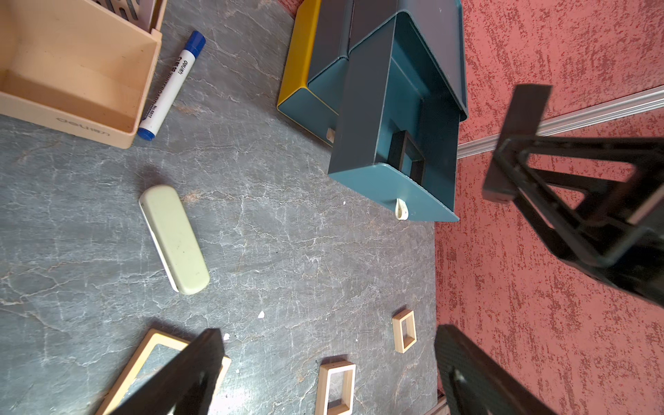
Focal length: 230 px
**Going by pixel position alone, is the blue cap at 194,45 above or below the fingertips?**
above

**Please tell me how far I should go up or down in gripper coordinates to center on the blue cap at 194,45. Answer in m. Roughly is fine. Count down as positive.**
-0.12

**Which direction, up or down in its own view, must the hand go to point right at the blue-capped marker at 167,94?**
up

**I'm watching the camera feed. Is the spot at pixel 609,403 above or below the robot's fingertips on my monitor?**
below

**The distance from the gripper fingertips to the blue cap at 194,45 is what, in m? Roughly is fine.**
0.34

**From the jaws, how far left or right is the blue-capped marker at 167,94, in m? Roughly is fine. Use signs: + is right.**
-0.18

